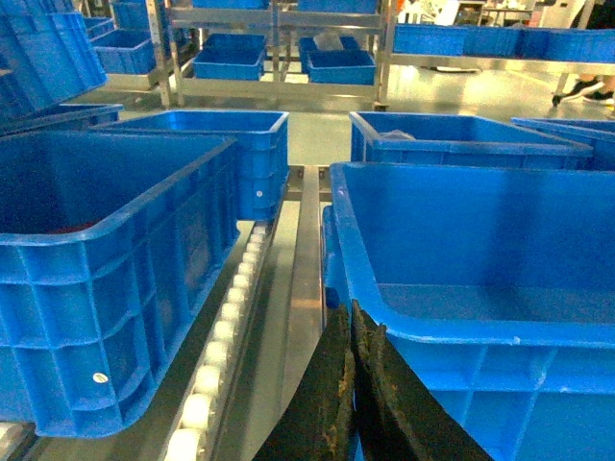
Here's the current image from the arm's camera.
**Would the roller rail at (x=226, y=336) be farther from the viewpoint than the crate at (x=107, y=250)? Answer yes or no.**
yes

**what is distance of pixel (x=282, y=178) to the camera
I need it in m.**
0.901

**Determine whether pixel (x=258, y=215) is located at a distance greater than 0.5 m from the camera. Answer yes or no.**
yes

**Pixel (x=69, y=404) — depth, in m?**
0.268

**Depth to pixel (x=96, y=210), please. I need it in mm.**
657

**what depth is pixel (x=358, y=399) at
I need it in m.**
0.088

